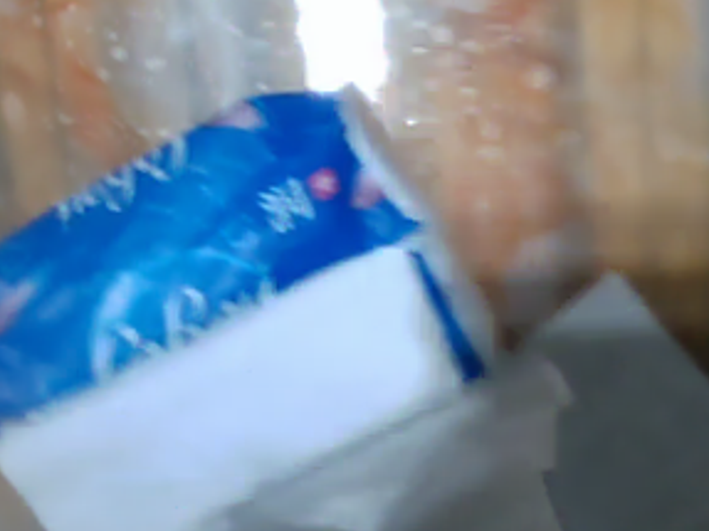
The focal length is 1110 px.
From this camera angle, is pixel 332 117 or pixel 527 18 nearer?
pixel 332 117

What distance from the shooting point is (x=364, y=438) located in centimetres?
32.4

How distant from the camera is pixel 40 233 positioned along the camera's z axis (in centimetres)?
32.8

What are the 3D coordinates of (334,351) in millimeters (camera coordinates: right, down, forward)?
(-6, 25, 319)

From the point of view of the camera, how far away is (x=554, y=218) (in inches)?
14.06

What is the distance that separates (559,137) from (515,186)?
20 mm

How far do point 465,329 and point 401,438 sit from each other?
0.04 metres

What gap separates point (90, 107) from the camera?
357mm

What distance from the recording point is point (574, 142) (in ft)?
1.16

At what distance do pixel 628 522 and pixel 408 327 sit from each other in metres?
0.11

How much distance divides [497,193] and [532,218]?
0.043 feet

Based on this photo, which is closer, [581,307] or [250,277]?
[250,277]

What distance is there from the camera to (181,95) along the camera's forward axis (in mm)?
356

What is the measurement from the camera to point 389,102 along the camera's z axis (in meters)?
0.35

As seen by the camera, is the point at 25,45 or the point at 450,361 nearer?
the point at 450,361

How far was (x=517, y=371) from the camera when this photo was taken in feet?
1.16

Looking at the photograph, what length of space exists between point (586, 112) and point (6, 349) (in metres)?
0.19

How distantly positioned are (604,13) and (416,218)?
0.09 m

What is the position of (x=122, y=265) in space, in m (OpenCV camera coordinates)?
(-0.068, 0.000, 0.324)

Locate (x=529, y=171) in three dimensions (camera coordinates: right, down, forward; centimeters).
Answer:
(5.4, -2.9, 35.6)

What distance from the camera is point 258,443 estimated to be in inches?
12.71
